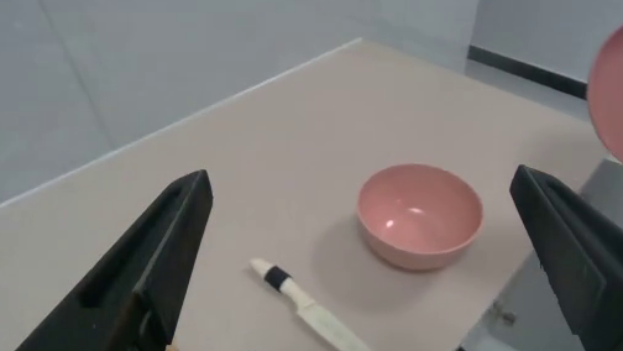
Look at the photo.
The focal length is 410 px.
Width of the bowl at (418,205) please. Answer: 14.6 centimeters.
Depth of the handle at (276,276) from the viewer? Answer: 48.9 centimeters.
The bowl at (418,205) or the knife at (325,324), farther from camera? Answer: The bowl.
